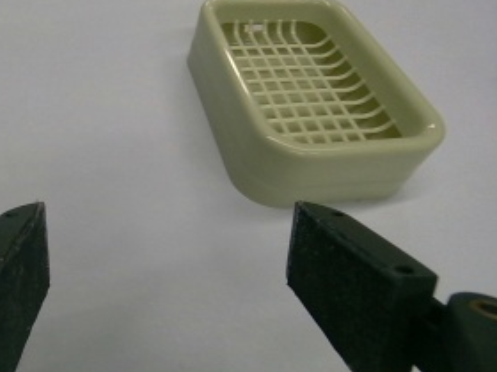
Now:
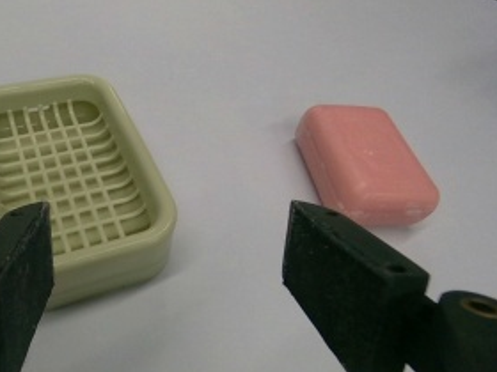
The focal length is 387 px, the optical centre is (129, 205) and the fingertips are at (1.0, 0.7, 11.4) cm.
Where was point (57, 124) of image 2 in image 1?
[281, 42]
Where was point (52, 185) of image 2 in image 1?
[289, 91]
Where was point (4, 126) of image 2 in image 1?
[231, 36]
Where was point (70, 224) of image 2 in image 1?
[310, 129]
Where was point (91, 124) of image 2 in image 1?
[316, 46]
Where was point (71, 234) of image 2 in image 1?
[315, 136]
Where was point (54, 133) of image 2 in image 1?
[279, 49]
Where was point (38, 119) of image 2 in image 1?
[261, 34]
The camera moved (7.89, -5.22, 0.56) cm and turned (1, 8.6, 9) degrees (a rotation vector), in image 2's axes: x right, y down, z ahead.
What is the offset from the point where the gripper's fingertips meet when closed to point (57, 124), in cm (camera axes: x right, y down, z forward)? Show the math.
In image 1: (281, 42)
Lens distortion: small
Without the rotation = (281, 42) rotated by (-1, -8.6, -9) degrees = (192, 40)
Shift in x = 192 - 57 = 135 px
Pixels from centre = 192 - 129 = 63 px
Depth = (focal length * move right - pixels from centre * move ahead) / shift = (387 * 7.89 - 63 * 0.56) / 135 = (3053.43 - 35.28) / 135 = 3018.15 / 135 = 22.4 cm
Right of the camera = (x - centre x) * depth / focal length = (57 - 129) * 22.4 / 387 = -4.2 cm
Down from the camera = (y - centre y) * depth / focal length = (124 - 205) * 22.4 / 387 = -4.7 cm
From the fingertips = (right, down, depth) - fingertips = (-4.2, -4.7, 22.4) - (1.0, 0.7, 11.4) = (-5.2, -5.4, 11.0) cm
Would the fingertips close on that exact spot? no
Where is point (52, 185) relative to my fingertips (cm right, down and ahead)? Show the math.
In image 1: (289, 91)
Lens distortion: small
Without the rotation = (289, 91) rotated by (-1, -8.6, -9) degrees = (206, 85)
Shift in x = 206 - 52 = 154 px
Pixels from centre = 206 - 129 = 77 px
Depth = (focal length * move right - pixels from centre * move ahead) / shift = (387 * 7.89 - 77 * 0.56) / 154 = (3053.43 - 43.12) / 154 = 3010.31 / 154 = 19.5 cm
Right of the camera = (x - centre x) * depth / focal length = (52 - 129) * 19.5 / 387 = -3.9 cm
Down from the camera = (y - centre y) * depth / focal length = (185 - 205) * 19.5 / 387 = -1.0 cm
From the fingertips = (right, down, depth) - fingertips = (-3.9, -1.0, 19.5) - (1.0, 0.7, 11.4) = (-4.9, -1.7, 8.1) cm
Would the fingertips close on that exact spot? no
